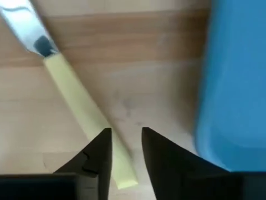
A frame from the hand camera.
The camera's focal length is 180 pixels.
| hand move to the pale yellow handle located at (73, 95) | 3.2 centimeters to the left, 2.1 centimeters up, 1.1 centimeters forward. |
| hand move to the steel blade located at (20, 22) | 5.7 centimeters to the left, 6.3 centimeters up, 0.7 centimeters forward. |
